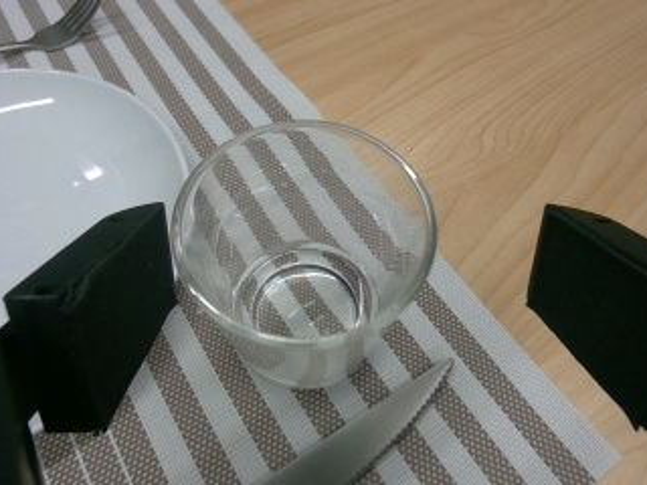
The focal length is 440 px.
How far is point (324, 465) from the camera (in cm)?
16.6
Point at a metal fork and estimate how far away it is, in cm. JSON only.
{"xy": [53, 37], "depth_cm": 27.7}
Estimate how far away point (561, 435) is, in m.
0.178
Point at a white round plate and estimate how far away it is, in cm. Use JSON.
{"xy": [7, 170], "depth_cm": 22.7}
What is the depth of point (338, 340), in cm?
11.8
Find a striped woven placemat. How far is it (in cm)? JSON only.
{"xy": [492, 395], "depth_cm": 18.4}
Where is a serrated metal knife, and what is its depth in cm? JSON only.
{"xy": [373, 429], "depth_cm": 17.1}
